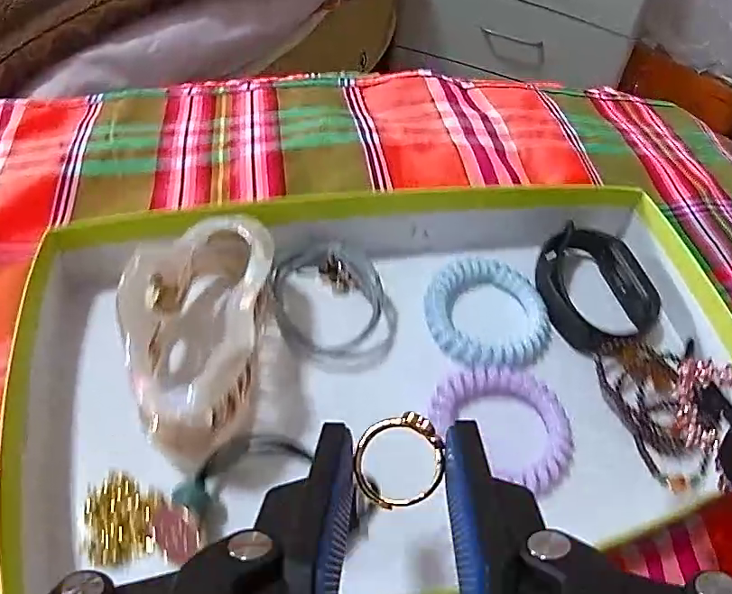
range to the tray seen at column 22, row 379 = 0.161 metres
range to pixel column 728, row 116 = 0.962 metres
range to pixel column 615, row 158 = 0.323 metres
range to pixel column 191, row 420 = 0.149 metres
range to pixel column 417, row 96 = 0.319 metres
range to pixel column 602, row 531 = 0.172 metres
